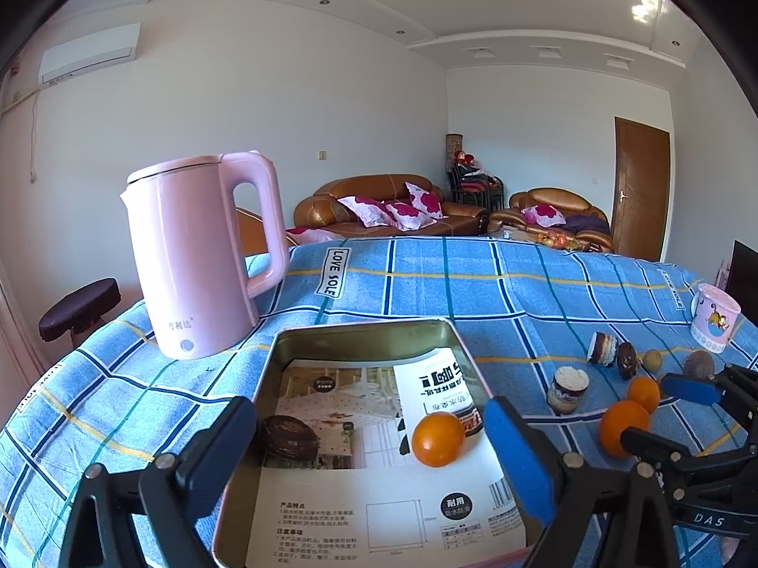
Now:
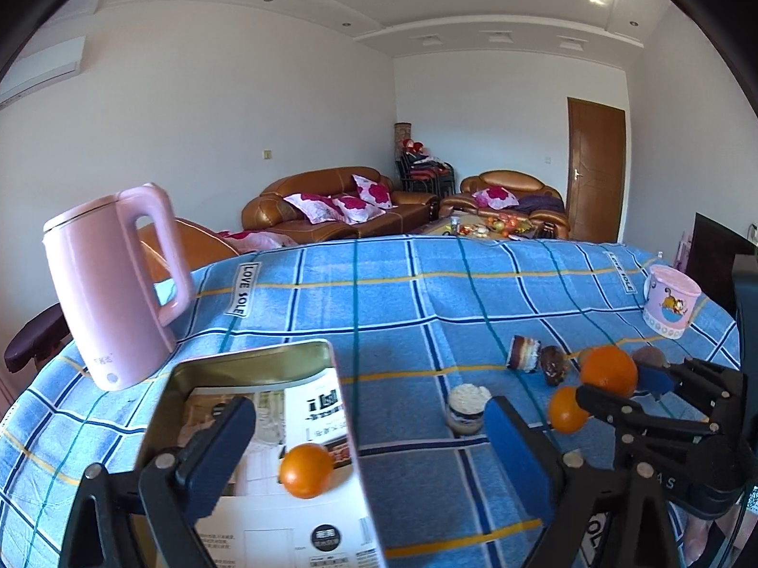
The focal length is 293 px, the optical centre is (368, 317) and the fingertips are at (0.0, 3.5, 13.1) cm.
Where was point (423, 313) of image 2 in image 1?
[512, 308]
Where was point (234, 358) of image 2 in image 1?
[347, 330]
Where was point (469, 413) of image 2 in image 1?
[574, 390]
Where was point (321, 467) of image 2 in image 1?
[458, 434]
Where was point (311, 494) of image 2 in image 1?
[444, 462]
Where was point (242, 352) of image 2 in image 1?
[359, 324]
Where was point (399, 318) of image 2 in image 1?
[491, 311]
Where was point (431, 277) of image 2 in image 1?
[515, 277]
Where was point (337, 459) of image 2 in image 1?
[467, 428]
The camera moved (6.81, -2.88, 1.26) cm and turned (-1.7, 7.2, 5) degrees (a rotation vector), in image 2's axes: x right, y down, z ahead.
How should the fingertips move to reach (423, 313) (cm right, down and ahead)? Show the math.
Same point in image 1: (512, 308)
Lens distortion: too large to triangulate
Depth ≈ 33.4 cm
Right of the camera = (x − centre x) × depth ÷ focal length = (423 − 368) × 33.4 ÷ 293 = 6.3 cm
Down from the camera = (y − centre y) × depth ÷ focal length = (313 − 317) × 33.4 ÷ 293 = -0.5 cm
Offset = (right, down, depth) − fingertips = (6.3, -0.5, 33.4) − (0.0, 3.5, 13.1) = (6.3, -4.0, 20.3) cm
Between the fingers? no
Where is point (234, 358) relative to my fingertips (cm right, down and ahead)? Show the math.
Same point in image 1: (347, 330)
Lens distortion: too large to triangulate
Depth ≈ 23.5 cm
Right of the camera ≈ -11.7 cm
Down from the camera ≈ 3.6 cm
Offset = (right, down, depth) − fingertips = (-11.7, 3.6, 23.5) − (0.0, 3.5, 13.1) = (-11.7, 0.1, 10.4) cm
Between the fingers? no
